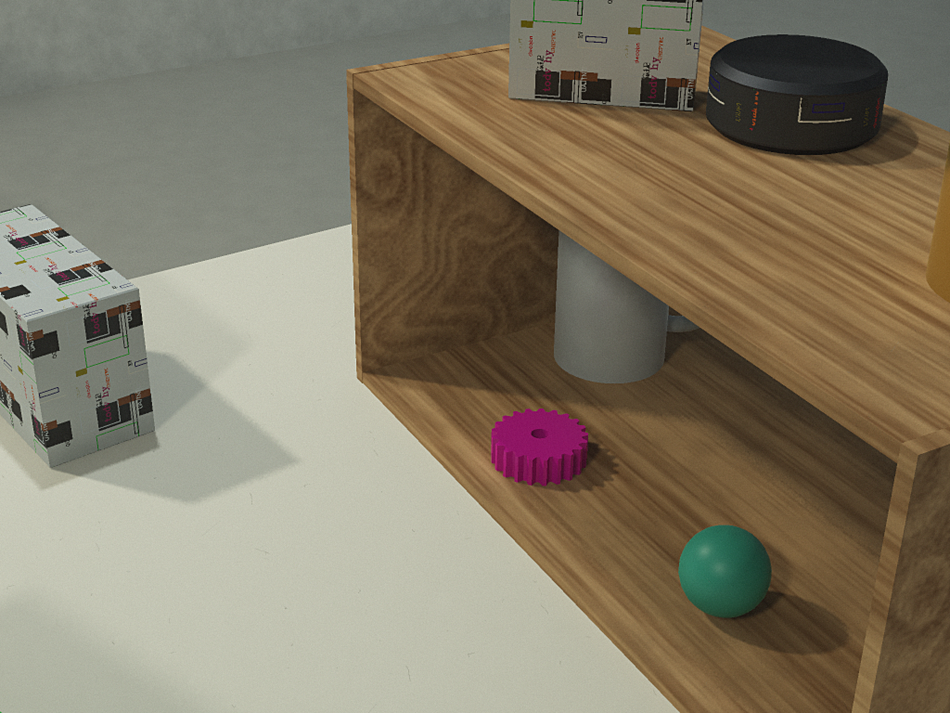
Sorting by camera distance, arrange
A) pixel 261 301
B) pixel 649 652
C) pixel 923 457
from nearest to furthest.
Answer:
pixel 923 457 < pixel 649 652 < pixel 261 301

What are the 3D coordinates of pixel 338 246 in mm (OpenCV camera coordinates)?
(-99, -79, 1050)

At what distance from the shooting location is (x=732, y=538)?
66.4 centimetres

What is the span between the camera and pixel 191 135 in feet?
12.089

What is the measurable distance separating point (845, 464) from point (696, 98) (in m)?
0.215

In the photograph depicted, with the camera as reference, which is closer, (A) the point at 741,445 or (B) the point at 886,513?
(B) the point at 886,513

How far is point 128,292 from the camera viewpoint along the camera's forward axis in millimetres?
784

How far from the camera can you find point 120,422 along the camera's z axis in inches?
32.05

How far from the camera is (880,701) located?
51.9cm

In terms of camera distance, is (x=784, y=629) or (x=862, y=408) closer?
(x=862, y=408)

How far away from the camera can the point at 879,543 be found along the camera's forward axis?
733 mm

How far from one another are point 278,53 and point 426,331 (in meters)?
3.536

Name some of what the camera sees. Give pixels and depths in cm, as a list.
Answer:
- gear (539, 447): 77.8 cm
- box (68, 343): 77.3 cm

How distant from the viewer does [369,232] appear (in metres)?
0.836

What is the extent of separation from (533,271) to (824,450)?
21.5cm

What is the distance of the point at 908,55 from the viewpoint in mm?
4320

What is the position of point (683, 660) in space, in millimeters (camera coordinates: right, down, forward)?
(94, 137, 655)

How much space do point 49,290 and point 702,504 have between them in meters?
0.367
